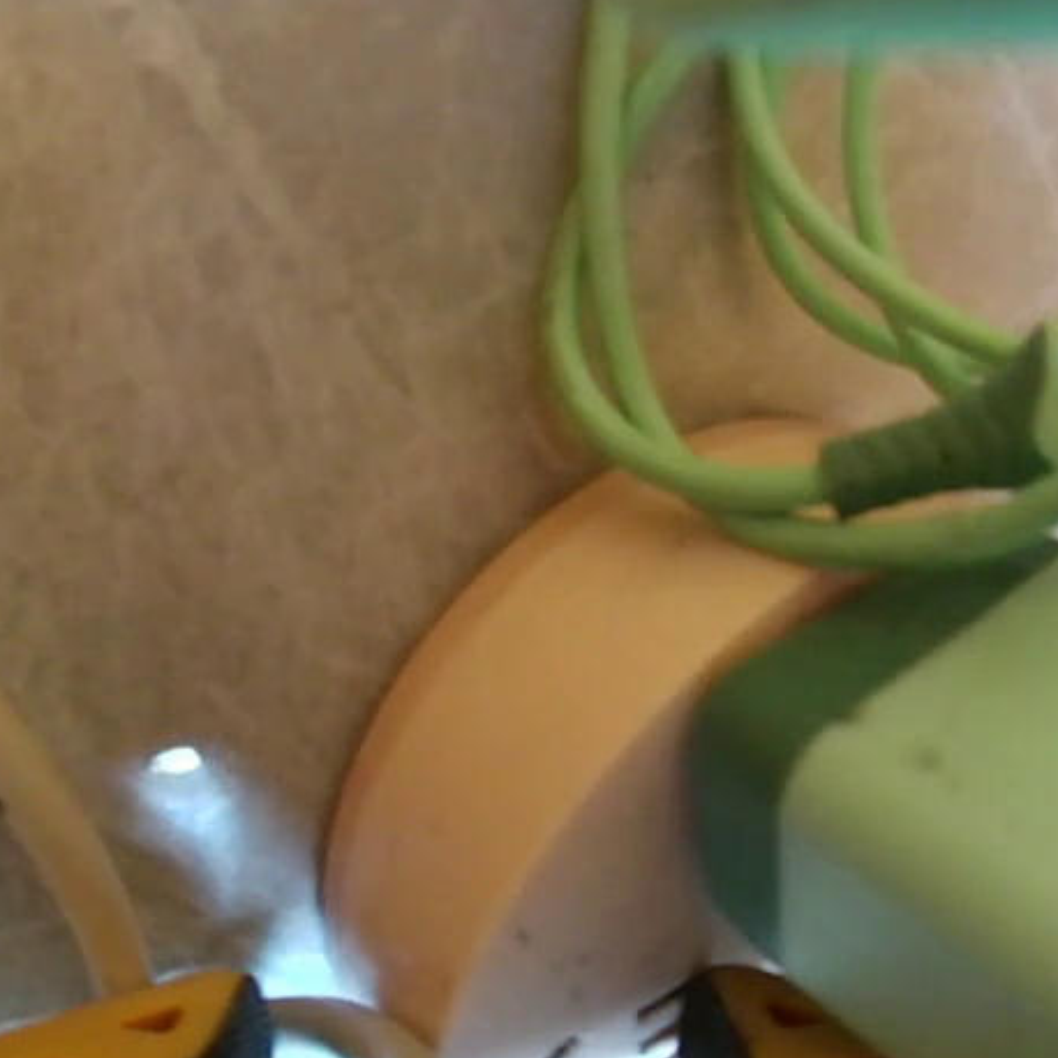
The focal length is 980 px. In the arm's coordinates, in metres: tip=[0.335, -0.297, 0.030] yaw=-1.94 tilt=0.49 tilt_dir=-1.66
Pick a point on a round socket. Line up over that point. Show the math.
Round socket: pixel (523, 740)
Going straight down, the gripper lands at: (482, 987)
Error right in the image ~ 0.002 m
Error up in the image ~ 0.032 m
Image right, in the arm's axes = (cos(yaw), sin(yaw)) = (cos(-1.94), sin(-1.94)) = (-0.361, -0.933)
Image up, in the arm's axes = (-sin(yaw), cos(yaw)) = (0.933, -0.361)
Move = error right * image right + error up * image up = 0.002 * (-0.361, -0.933) + 0.032 * (0.933, -0.361) = (0.029, -0.013) m
Target = tip + move = (0.335, -0.297) + (0.029, -0.013) = (0.364, -0.310) m
Distance to move = sqrt(0.029**2 + (-0.013)**2) = 0.032 m
Lined up before the move (within 0.02 m)? 0.032 >= 0.02, so no
